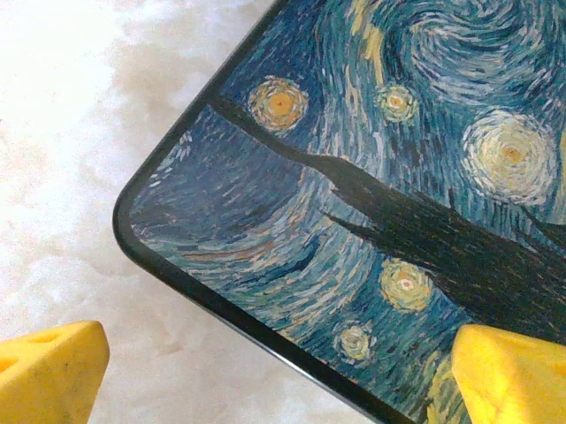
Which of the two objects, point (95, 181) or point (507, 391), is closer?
point (507, 391)

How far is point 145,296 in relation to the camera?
168mm

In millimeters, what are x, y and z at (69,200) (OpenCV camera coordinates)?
(-104, -7, 174)

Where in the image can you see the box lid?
(371, 177)

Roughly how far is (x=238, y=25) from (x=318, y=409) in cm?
21.1

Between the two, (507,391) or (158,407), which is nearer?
(507,391)

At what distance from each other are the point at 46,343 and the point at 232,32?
0.605 feet

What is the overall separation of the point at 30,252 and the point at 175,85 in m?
0.112

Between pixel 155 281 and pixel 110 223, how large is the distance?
1.45 inches

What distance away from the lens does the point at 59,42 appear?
7.48 inches

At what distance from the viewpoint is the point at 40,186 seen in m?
0.174

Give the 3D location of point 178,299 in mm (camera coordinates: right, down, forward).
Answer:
(-48, 41, 168)

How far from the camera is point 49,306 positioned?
6.41 inches

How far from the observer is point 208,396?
0.161 meters

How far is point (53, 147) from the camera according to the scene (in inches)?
7.01

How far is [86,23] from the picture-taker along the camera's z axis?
0.636 ft

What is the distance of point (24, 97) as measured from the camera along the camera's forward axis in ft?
0.597

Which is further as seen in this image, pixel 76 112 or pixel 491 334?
pixel 76 112
